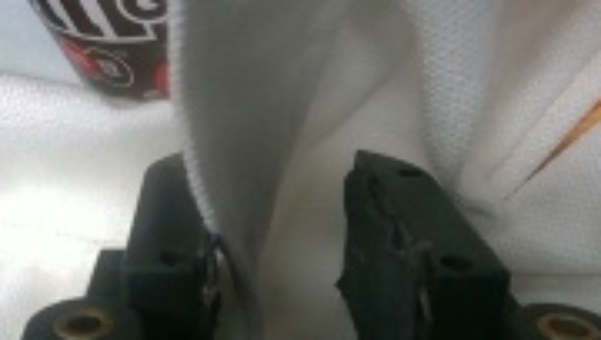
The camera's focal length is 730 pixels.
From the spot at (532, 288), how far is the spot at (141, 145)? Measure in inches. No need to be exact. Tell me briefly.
A string stretched from the spot at (532, 288) to the spot at (141, 145) would measure 2 inches.
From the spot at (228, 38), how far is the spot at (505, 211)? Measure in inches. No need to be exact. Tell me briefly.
A string stretched from the spot at (228, 38) to the spot at (505, 211) would measure 2 inches.
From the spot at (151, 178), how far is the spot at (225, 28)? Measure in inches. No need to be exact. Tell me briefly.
A string stretched from the spot at (151, 178) to the spot at (225, 28) would measure 1 inch.
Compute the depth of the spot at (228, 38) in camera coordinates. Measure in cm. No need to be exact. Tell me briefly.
Measured from the camera, the spot at (228, 38) is 7 centimeters away.
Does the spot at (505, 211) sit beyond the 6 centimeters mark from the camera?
yes
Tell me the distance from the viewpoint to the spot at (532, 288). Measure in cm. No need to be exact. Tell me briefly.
From the viewpoint of this photo, the spot at (532, 288) is 10 centimeters away.
